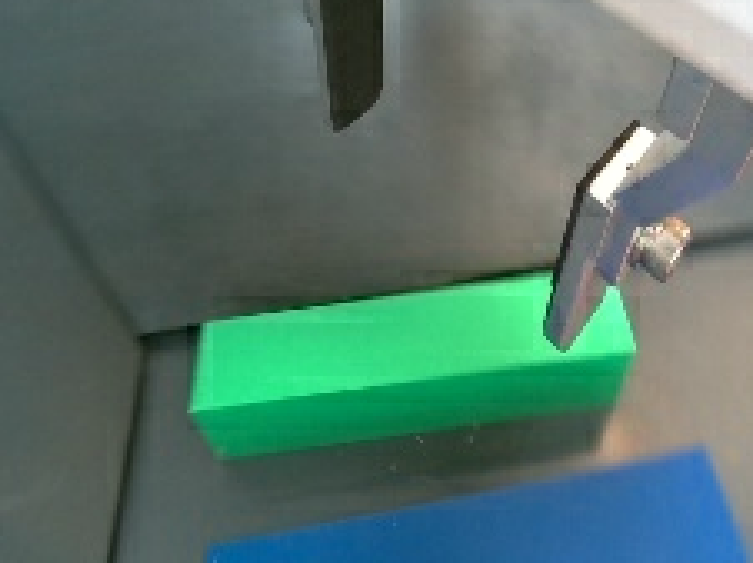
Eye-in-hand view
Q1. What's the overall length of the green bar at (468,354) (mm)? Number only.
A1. 198

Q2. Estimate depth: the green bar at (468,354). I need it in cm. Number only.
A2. 23

